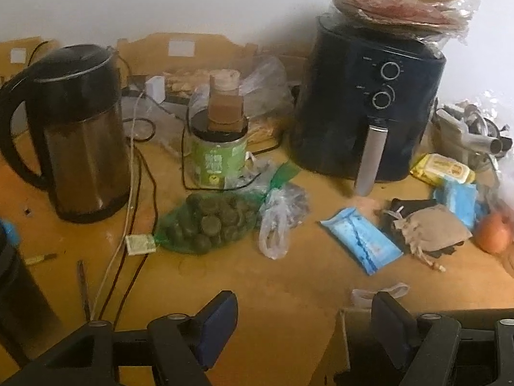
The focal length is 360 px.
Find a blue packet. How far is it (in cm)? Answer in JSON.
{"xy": [355, 231], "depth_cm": 55.5}
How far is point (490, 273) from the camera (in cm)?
55.8
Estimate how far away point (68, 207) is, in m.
0.465
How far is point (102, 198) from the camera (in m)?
0.488
